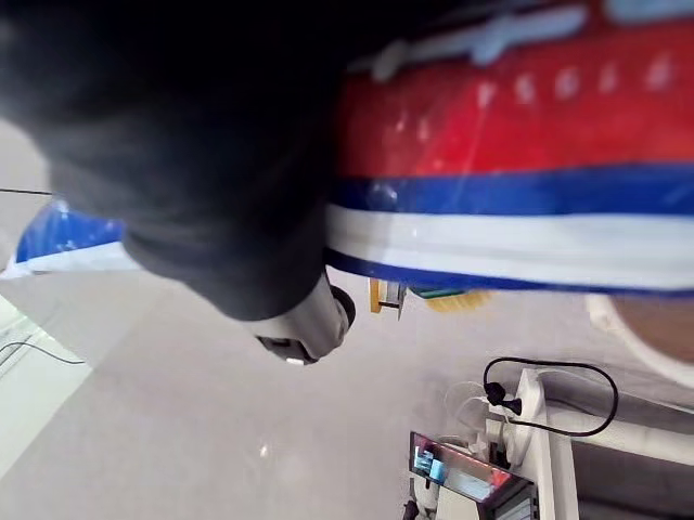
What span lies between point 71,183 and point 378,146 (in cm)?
5.2

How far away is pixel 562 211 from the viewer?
5.3 cm

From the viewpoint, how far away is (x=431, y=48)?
0.053m

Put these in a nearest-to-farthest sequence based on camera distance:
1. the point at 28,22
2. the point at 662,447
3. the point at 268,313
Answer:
the point at 28,22 < the point at 268,313 < the point at 662,447

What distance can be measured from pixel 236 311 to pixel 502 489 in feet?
2.855

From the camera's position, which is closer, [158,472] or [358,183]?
[358,183]

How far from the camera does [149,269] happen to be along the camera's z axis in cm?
6.5

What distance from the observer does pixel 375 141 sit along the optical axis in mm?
62

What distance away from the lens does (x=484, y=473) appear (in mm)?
703

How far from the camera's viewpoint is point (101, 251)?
0.357 feet

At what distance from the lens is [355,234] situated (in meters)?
0.072

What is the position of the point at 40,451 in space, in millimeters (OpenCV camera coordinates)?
(-1137, 688, 1249)

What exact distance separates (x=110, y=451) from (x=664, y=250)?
5.476ft

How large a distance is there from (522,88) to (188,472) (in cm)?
152.7

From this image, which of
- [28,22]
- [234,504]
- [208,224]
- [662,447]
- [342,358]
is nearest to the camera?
[28,22]

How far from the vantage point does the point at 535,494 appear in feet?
1.997

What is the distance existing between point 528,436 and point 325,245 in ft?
2.607

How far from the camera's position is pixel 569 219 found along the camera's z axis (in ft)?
0.173

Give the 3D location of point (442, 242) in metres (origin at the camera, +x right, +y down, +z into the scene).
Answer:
(0.020, -0.006, 0.063)

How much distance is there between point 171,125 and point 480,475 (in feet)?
2.900

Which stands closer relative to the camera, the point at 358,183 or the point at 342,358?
the point at 358,183

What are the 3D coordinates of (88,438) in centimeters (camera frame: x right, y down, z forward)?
(-97.2, 64.9, 128.4)

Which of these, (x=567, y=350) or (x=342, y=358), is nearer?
(x=567, y=350)
